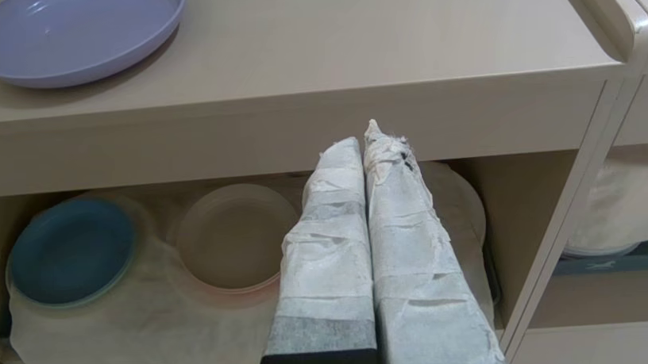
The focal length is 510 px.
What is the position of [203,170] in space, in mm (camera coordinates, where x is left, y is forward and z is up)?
(108, 455, 10)

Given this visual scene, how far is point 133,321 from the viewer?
0.760 m

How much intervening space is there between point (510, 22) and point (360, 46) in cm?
13.0

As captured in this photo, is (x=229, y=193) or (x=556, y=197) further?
(x=229, y=193)

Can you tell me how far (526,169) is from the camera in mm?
606

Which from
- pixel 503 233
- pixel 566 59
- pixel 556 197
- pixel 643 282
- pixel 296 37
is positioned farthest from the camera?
pixel 643 282

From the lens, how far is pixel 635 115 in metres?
0.430

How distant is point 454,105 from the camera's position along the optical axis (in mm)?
409

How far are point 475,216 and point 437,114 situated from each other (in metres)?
0.413

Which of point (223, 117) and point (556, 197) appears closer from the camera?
point (223, 117)

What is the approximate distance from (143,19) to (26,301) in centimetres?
51.9

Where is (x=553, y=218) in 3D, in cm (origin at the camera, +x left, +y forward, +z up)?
(-24.8, 55.1, -4.0)

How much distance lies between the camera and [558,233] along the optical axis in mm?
569

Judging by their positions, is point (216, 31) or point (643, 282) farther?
point (643, 282)

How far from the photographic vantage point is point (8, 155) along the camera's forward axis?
0.428 meters

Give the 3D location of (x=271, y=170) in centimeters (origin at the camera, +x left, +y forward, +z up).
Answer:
(4.8, 46.2, 1.0)

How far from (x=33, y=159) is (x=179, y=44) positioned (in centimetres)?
16.1

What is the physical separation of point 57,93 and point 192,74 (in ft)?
0.374

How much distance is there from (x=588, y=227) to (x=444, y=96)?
0.442m

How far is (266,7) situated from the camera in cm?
48.1

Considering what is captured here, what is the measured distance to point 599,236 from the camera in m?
0.739

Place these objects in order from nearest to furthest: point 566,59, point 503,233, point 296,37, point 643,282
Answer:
1. point 566,59
2. point 296,37
3. point 503,233
4. point 643,282

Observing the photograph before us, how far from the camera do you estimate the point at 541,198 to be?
0.572 meters
